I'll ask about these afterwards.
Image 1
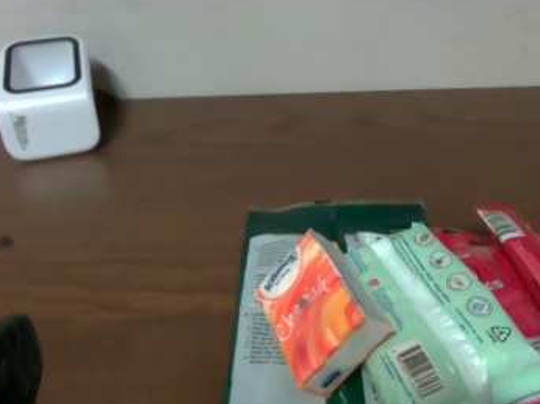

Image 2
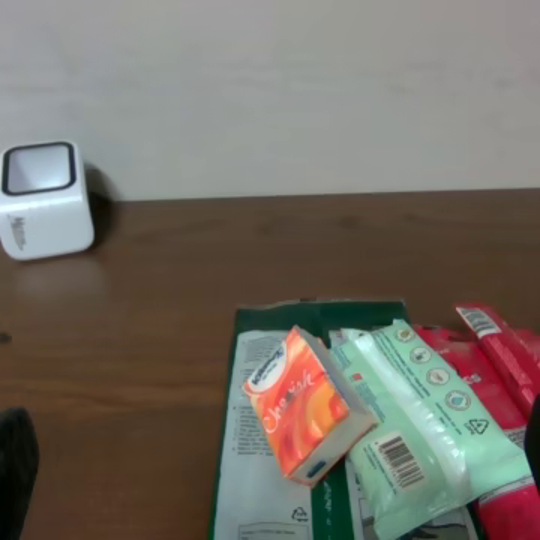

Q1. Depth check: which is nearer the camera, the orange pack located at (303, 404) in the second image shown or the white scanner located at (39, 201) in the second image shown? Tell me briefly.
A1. It's the orange pack.

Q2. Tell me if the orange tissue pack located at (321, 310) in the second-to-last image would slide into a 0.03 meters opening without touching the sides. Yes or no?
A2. No

